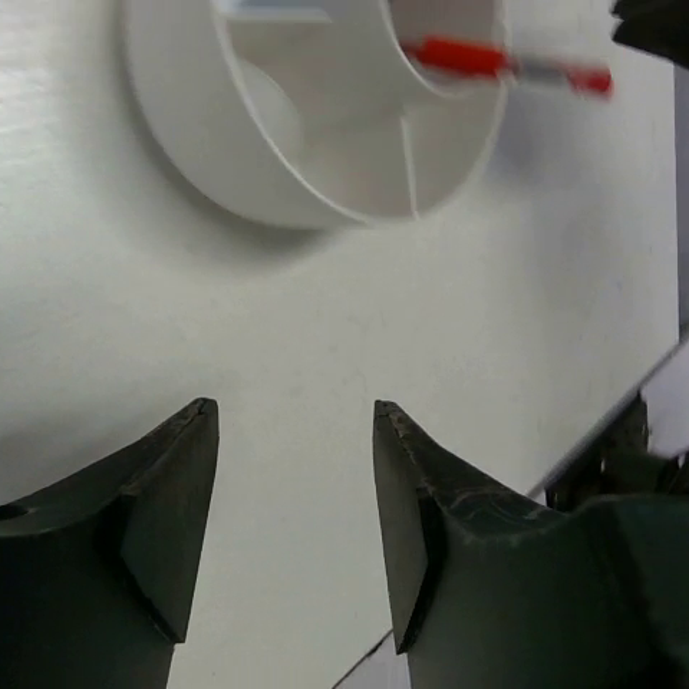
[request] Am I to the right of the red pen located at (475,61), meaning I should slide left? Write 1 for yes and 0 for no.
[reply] 0
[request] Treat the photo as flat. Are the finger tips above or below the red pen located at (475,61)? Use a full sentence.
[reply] The finger tips appear below the red pen located at (475,61) in the photo.
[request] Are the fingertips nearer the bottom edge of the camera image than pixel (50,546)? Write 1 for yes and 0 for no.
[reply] 0.
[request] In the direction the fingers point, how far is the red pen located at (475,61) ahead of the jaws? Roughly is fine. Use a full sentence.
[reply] Measured along the approach axis, the fingertips are short of the red pen located at (475,61) by 5 inches.
